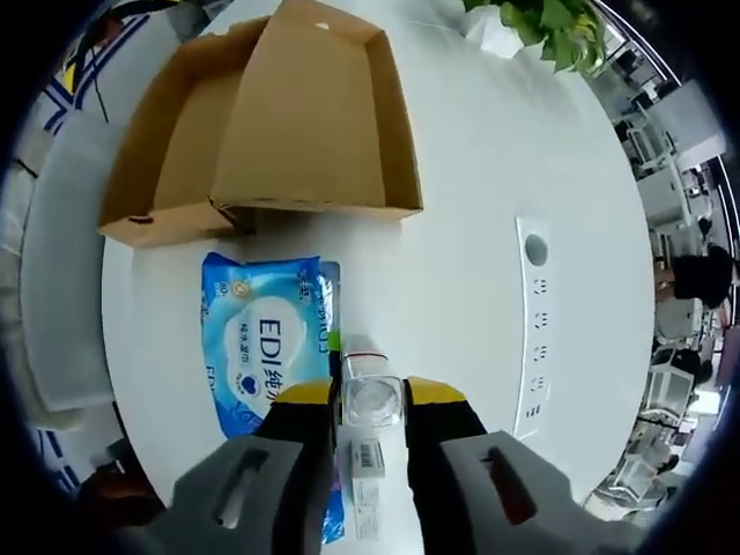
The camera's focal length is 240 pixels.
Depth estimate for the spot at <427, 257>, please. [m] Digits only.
0.235
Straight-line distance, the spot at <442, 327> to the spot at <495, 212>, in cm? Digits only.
14.7
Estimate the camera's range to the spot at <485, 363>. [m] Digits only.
0.231
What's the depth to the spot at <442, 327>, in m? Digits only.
0.229
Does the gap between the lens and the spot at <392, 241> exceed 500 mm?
no
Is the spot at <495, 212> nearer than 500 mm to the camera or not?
yes
